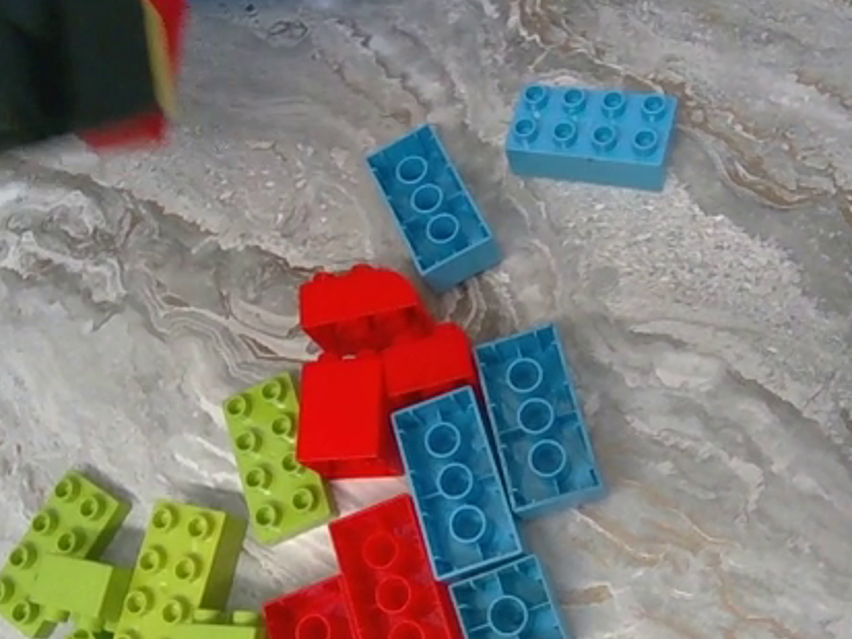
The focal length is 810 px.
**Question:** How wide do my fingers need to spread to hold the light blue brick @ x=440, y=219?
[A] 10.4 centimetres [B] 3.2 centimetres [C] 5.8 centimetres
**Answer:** B

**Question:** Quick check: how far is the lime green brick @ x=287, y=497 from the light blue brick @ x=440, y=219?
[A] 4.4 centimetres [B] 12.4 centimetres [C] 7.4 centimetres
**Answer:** B

